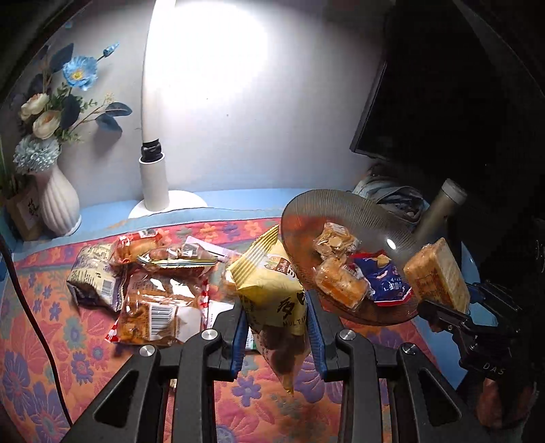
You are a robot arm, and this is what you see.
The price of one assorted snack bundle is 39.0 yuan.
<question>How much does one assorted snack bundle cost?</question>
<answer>One assorted snack bundle costs 39.0 yuan.</answer>
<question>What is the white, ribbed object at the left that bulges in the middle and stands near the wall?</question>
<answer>A flower vase</answer>
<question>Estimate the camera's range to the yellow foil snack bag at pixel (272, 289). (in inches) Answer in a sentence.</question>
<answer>The camera's distance to the yellow foil snack bag at pixel (272, 289) comes out to 3.6 inches.</answer>
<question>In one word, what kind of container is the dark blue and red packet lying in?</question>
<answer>Bowl</answer>
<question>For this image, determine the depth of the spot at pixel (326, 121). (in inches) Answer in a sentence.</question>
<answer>The spot at pixel (326, 121) is at a depth of 15.8 inches.</answer>
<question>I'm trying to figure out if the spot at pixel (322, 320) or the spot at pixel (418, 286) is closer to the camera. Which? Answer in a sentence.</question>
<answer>Of the two, the spot at pixel (322, 320) and the spot at pixel (418, 286), the one nearest the camera is the spot at pixel (322, 320).</answer>
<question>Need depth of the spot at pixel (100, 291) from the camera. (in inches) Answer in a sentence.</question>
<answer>In this image, the depth of the spot at pixel (100, 291) is roughly 7.3 inches.</answer>
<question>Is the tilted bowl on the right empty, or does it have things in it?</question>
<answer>The bowl has several wrapped snacks in it.</answer>
